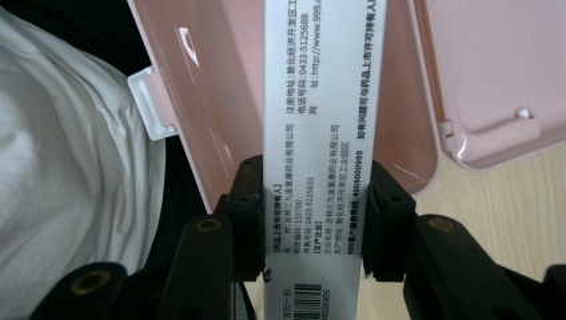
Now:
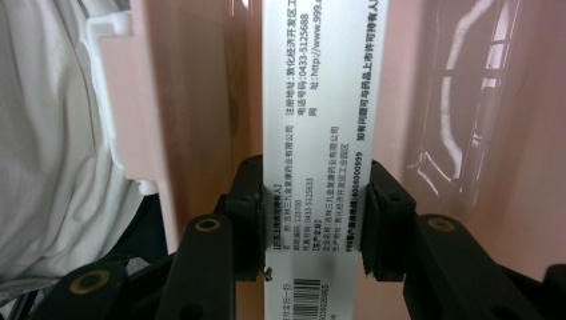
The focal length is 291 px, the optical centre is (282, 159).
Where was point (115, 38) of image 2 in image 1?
[149, 76]
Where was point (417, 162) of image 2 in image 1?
hidden
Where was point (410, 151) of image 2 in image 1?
hidden
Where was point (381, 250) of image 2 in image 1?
on the gripper
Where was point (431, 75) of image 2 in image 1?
hidden
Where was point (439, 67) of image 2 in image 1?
hidden
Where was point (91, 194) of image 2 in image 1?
[125, 212]
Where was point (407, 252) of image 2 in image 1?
on the gripper
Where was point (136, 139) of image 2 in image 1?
[163, 109]
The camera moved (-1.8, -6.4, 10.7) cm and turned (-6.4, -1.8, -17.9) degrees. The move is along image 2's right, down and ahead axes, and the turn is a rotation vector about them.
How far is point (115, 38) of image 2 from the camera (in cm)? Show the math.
Match in image 1: (149, 76)
Lens distortion: small
Corrected for the turn = (149, 76) rotated by (6.4, 1.8, 17.9) degrees = (192, 4)
Parallax in x = 192 - 115 = 77 px
Pixels from centre = 192 - 282 = -90 px
Depth = (focal length × move right - pixels from centre × move ahead) / parallax = (291 × (-1.8) - (-90) × 10.7) / 77 = (-523.8 - (-963)) / 77 = 439.2 / 77 = 5.7 cm
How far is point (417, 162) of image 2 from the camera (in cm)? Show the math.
Match in image 1: hidden, so can't triangulate
Depth ≈ 18.9 cm
